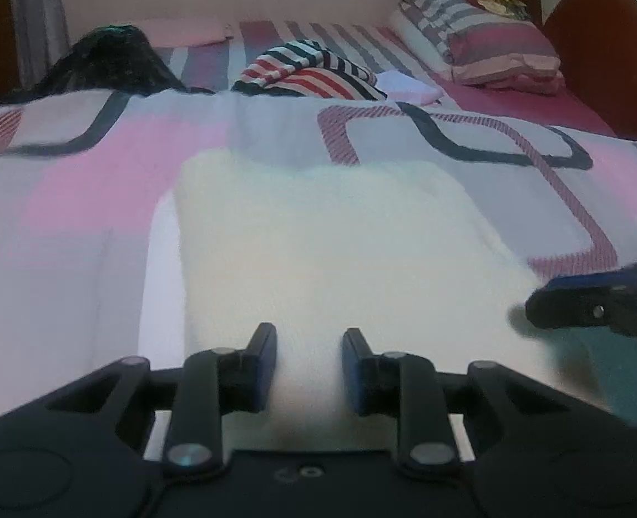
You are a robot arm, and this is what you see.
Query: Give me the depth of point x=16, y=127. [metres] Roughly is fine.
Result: around 0.29 m
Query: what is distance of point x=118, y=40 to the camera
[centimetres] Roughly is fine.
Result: around 63 cm
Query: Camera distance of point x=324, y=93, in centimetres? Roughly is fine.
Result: around 77 cm
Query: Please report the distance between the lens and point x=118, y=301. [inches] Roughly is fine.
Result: around 8 in
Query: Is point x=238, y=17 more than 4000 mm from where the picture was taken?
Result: no
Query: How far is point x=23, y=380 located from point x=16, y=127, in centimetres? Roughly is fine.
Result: around 27 cm
